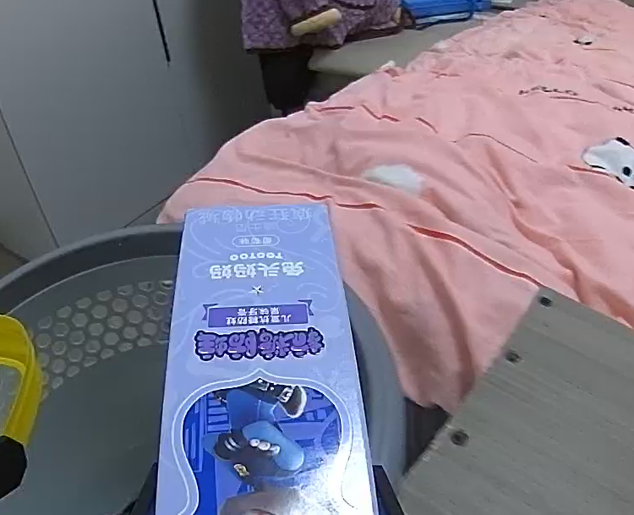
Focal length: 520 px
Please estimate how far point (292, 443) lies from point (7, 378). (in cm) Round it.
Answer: 13 cm.
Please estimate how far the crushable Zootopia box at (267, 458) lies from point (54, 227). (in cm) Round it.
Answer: 133 cm.
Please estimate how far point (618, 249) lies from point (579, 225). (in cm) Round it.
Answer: 5 cm.
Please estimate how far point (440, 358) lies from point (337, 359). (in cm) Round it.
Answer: 30 cm.
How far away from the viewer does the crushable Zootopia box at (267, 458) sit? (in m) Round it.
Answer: 0.10 m.
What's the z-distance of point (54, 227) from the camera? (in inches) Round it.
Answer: 49 in.
